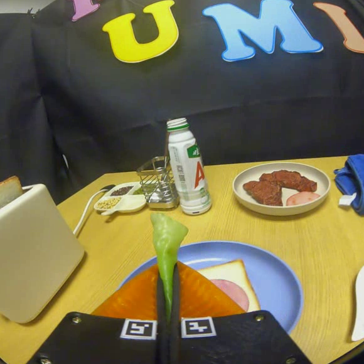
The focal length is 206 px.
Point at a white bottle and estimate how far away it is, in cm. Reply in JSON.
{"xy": [188, 169], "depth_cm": 37.4}
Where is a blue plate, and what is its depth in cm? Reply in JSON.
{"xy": [273, 275], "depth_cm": 19.9}
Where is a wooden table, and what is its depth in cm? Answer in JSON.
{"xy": [324, 238], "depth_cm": 24.2}
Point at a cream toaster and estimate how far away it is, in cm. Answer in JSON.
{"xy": [17, 253], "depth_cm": 19.9}
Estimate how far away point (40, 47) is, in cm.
70.3
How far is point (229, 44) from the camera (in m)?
0.525
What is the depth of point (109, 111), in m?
0.757
